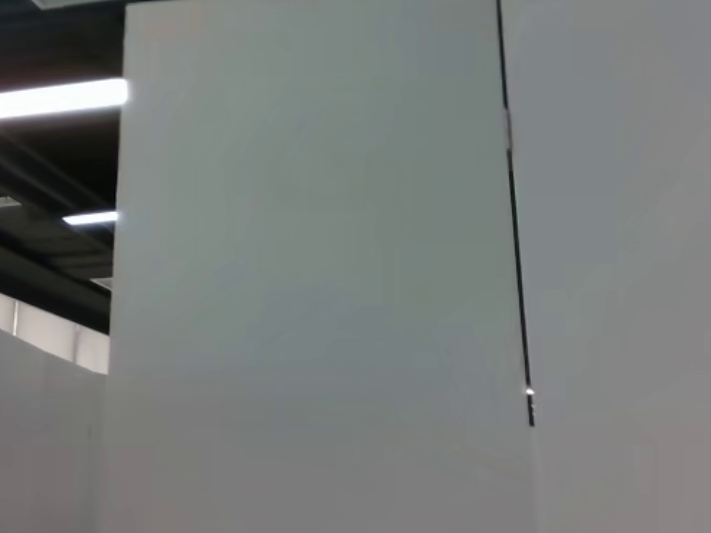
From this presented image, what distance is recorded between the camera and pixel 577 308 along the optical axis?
72.5 centimetres

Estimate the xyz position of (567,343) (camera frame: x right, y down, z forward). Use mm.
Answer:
(174, 63, 721)

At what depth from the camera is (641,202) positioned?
2.409 feet

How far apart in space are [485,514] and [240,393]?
0.230 meters

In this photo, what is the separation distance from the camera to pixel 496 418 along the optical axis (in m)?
0.720

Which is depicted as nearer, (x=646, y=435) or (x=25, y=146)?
(x=646, y=435)

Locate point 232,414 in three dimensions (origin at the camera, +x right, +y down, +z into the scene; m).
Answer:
(-0.107, 0.129, 0.765)

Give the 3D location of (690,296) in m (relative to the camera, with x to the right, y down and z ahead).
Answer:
(0.269, 0.024, 0.709)

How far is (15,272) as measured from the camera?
176.83 inches

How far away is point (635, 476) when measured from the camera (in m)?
0.689

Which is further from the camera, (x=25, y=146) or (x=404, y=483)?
(x=25, y=146)

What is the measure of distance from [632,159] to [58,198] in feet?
11.212

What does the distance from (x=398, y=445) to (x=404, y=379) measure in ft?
0.179

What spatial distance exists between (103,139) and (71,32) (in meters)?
0.696

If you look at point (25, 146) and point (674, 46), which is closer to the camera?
point (674, 46)

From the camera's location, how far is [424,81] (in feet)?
2.628

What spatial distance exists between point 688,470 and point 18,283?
432.2 centimetres

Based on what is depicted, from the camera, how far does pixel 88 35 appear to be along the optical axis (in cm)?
288.0

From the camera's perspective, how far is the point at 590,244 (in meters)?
0.735

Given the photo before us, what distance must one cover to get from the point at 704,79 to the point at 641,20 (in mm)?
77

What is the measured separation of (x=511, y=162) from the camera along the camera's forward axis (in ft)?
2.510
